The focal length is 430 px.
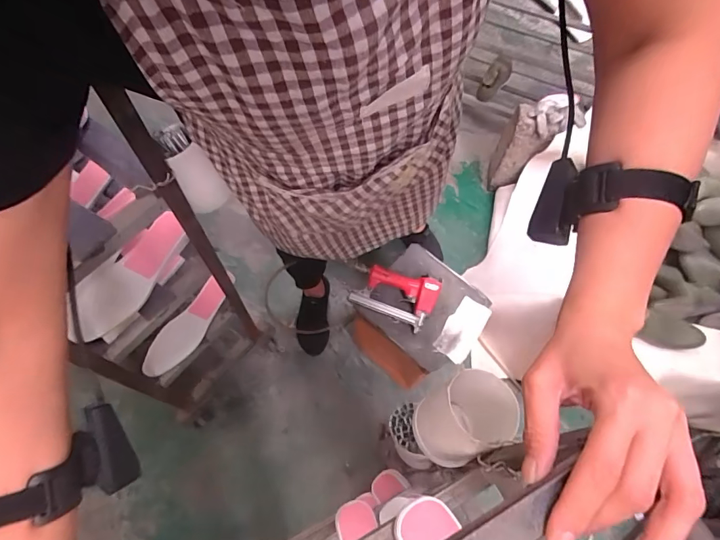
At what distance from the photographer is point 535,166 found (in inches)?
53.95

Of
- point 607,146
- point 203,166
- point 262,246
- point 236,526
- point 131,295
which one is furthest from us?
point 262,246

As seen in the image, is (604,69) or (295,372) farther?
(295,372)

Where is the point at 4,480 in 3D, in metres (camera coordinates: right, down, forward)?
(-0.231, 0.137, 0.278)

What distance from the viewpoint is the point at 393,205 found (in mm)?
670

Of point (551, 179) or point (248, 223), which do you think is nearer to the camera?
point (551, 179)

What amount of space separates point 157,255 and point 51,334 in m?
0.480

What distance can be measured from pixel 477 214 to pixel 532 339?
595 millimetres

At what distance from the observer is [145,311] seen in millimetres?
747

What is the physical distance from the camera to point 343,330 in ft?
4.464

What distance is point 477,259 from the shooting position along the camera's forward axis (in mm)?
1470

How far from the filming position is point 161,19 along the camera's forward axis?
0.218 m

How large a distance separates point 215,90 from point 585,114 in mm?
1339

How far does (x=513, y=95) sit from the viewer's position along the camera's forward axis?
6.338 ft

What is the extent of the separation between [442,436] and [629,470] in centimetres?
25.9

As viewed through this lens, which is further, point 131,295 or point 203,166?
point 131,295

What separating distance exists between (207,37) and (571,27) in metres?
2.182

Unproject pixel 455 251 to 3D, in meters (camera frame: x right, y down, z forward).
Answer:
(0.327, -0.062, 1.461)

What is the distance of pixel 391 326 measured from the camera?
1.011 m

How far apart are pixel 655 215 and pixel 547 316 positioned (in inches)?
34.42

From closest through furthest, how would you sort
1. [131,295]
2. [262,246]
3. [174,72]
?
[174,72], [131,295], [262,246]

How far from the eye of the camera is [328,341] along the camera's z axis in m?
1.349

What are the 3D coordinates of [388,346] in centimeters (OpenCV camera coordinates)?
(7.8, 20.9, 116.9)
